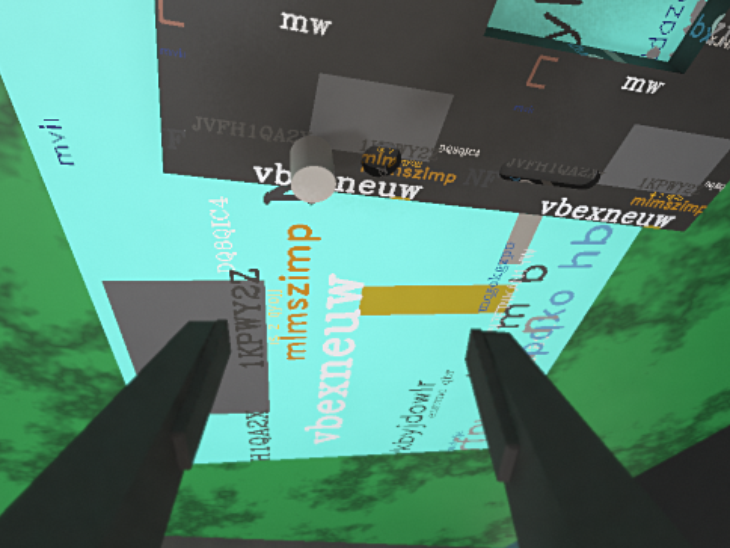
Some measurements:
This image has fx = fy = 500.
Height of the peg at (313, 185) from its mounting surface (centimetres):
1.8 cm
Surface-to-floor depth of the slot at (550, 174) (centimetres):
0.3 cm
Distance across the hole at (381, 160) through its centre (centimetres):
1.4 cm
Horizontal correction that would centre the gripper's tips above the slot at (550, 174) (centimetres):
8.7 cm
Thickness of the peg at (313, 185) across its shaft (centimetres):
1.4 cm
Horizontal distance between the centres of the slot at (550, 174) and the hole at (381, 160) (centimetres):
6.5 cm
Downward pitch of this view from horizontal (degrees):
43°
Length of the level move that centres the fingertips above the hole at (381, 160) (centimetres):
2.3 cm
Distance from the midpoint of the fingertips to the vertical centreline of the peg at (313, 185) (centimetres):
0.9 cm
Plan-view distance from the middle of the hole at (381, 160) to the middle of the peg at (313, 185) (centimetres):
2.5 cm
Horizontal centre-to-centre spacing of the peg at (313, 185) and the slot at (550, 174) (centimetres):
9.0 cm
